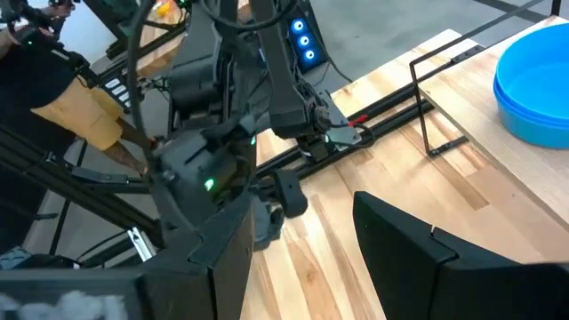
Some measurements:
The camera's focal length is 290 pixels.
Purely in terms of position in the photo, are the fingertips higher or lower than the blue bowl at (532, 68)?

lower

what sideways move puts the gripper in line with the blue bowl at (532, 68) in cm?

right 25.6 cm

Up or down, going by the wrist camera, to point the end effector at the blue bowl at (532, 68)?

up

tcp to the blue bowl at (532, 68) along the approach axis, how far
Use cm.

around 22.8 cm

